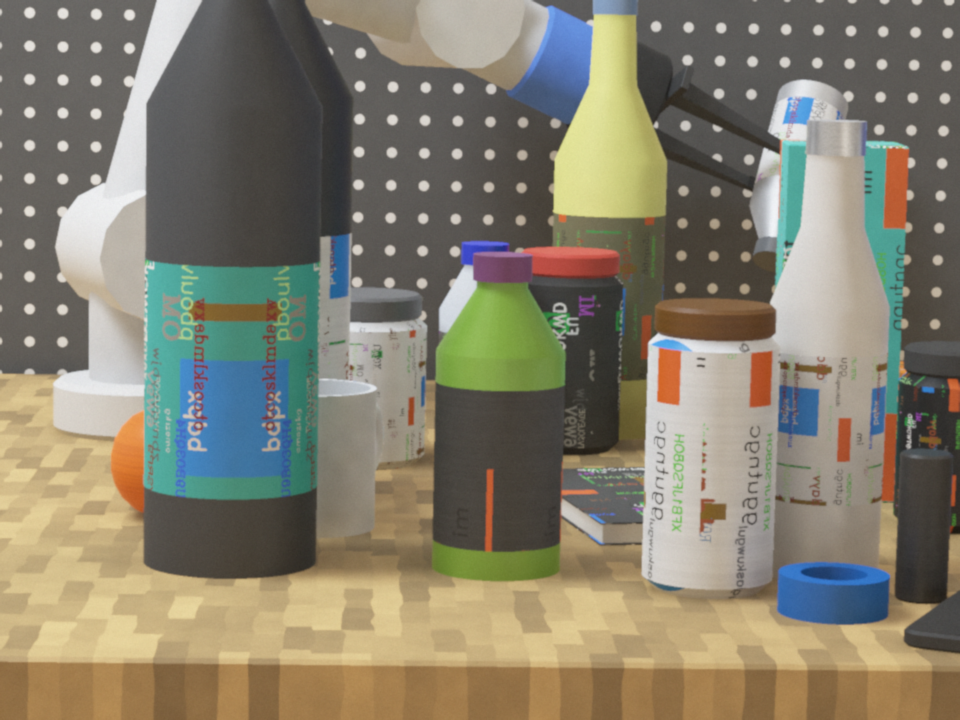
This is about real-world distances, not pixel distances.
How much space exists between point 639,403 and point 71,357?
1.657 ft

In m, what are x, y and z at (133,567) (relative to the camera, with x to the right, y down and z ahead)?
(-0.175, 0.105, 1.322)

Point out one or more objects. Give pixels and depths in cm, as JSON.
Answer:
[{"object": "jar", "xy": [586, 337], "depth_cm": 168.5}]

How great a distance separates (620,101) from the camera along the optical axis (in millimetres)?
1757

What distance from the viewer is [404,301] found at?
1620 millimetres

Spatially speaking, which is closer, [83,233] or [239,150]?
[239,150]

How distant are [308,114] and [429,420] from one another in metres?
0.570

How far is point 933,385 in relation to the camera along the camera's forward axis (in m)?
1.447

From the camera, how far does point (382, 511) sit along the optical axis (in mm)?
1490

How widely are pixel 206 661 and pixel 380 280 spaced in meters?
0.930

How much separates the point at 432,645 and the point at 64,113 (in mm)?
954

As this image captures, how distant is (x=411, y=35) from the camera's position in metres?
1.860

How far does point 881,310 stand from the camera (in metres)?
1.312

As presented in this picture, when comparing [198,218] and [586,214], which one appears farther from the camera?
[586,214]

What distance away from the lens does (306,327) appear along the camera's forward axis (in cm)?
130.7

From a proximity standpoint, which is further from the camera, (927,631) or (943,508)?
(943,508)

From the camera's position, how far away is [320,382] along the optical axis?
4.802 feet

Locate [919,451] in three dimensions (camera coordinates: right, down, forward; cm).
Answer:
(21.5, 4.5, 128.2)
